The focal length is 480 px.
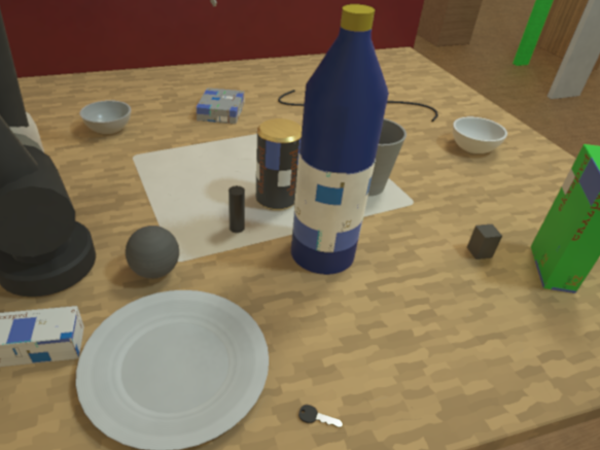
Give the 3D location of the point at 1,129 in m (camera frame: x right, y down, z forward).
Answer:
(-0.302, -0.097, 0.470)

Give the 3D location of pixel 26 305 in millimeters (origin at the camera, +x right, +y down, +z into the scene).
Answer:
(-326, 96, 547)

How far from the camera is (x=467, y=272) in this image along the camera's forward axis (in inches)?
25.88

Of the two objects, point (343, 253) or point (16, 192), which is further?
point (343, 253)

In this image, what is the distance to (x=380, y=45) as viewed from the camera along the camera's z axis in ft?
4.336

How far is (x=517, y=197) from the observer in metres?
0.809

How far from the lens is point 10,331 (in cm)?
47.3

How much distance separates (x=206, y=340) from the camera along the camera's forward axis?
527 mm

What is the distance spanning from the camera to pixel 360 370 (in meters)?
0.520

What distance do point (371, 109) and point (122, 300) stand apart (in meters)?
0.360

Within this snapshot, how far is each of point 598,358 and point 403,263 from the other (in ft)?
0.785

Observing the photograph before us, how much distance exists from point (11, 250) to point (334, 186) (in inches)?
14.44

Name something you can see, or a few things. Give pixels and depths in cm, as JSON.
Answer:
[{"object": "key", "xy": [314, 416], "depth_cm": 46.8}, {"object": "plate", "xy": [172, 370], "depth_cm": 49.3}, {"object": "can", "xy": [277, 163], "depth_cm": 67.7}, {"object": "ball", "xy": [152, 251], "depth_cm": 55.8}]

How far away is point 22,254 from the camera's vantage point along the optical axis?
52.0 centimetres

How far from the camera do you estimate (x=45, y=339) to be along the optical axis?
1.540ft

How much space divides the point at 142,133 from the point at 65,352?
0.508 meters
